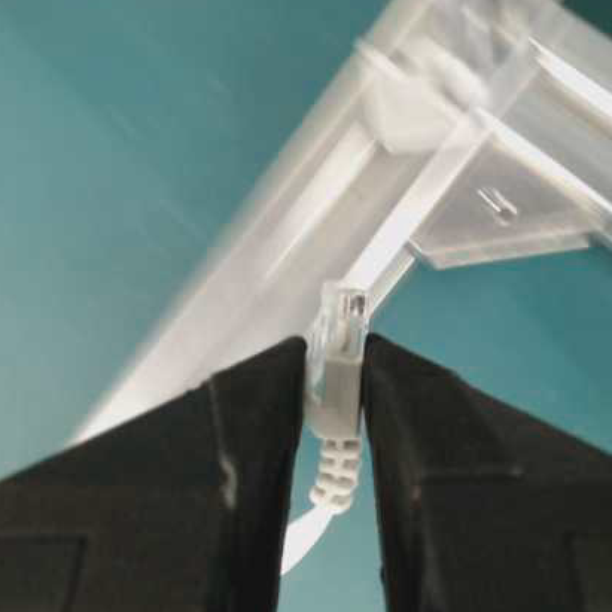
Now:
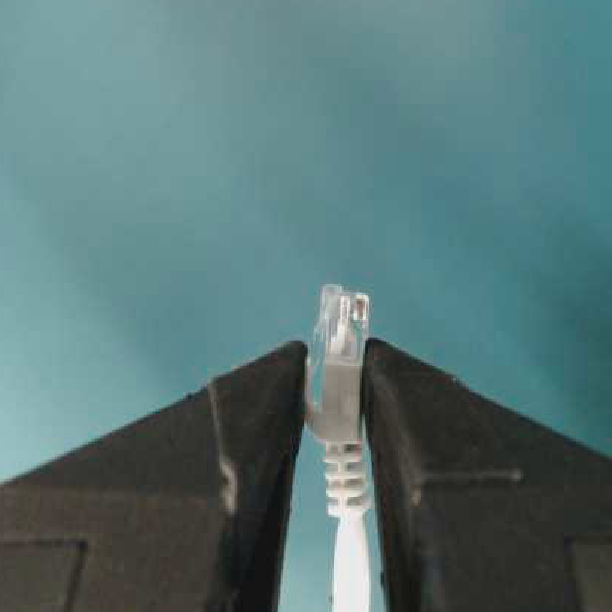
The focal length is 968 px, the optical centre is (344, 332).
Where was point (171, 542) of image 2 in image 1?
on the gripper
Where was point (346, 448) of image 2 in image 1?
moved
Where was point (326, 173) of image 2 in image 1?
out of view
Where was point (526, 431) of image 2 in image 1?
on the gripper
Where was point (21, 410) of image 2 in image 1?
out of view
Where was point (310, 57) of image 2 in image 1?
out of view
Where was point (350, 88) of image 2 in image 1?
out of view
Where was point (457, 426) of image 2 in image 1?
on the gripper
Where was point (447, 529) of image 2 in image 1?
on the gripper
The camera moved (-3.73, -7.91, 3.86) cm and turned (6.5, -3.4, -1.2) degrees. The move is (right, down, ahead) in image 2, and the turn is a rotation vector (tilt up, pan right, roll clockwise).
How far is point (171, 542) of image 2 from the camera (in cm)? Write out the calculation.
Match in image 1: it moves with the camera, so can't triangulate
Depth by eye ≈ 7.5 cm
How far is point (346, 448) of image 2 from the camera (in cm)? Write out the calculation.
Match in image 1: it moved, so can't triangulate
Depth by eye ≈ 16.0 cm
